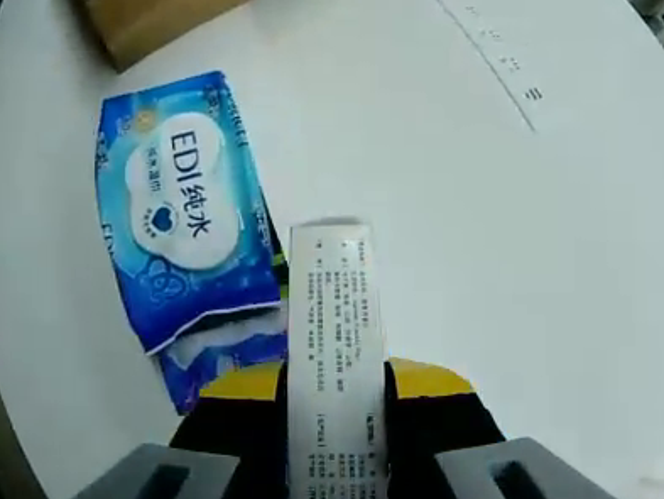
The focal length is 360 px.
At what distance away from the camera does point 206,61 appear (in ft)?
0.896

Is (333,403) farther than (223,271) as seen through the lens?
No

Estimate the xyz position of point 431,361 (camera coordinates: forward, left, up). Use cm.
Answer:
(24.8, -7.3, -8.4)

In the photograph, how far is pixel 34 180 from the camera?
232 millimetres

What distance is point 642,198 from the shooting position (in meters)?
0.308

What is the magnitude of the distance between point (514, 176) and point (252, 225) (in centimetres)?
23.0

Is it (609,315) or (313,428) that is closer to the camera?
(313,428)

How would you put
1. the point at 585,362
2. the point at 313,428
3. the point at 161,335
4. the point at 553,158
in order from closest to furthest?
the point at 313,428, the point at 161,335, the point at 585,362, the point at 553,158

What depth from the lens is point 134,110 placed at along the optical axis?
21.9 centimetres

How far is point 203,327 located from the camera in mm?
199

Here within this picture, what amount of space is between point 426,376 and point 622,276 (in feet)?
1.096

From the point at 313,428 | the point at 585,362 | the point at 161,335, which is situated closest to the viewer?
the point at 313,428

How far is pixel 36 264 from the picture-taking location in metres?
0.220

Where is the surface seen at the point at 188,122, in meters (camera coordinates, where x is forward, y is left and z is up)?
(0.224, 0.102, 0.087)

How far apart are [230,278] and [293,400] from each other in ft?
0.418

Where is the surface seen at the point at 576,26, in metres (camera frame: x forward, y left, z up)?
(0.359, -0.372, 0.321)

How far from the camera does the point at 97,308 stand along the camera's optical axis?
223 mm

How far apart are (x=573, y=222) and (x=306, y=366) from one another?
1.016 ft

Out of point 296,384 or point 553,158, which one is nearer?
point 296,384

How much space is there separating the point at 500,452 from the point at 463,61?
0.353 meters

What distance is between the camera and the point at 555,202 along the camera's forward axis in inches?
11.29

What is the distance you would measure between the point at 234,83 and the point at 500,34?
12.10 inches

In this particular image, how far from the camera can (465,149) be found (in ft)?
0.934
